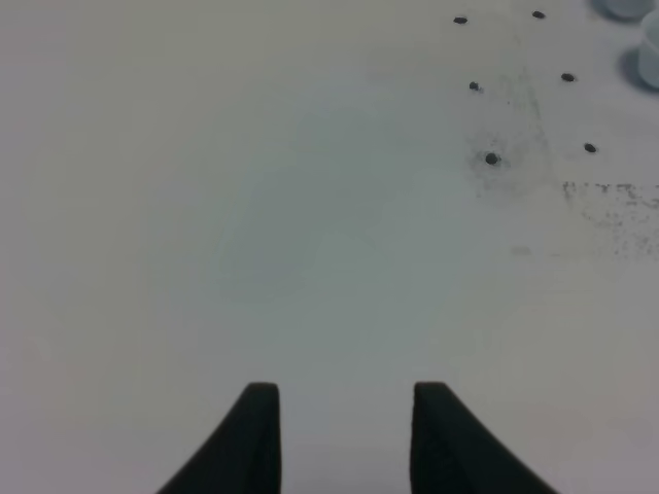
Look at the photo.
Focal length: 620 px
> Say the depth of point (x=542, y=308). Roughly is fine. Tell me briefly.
It's 37 centimeters away.
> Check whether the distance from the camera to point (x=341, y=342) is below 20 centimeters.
Nope.
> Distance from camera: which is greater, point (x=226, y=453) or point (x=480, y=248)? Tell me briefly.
It's point (x=480, y=248).
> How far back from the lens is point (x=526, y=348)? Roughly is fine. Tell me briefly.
It's roughly 36 centimeters from the lens.
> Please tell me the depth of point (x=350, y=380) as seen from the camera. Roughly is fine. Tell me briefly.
It's roughly 34 centimeters from the lens.
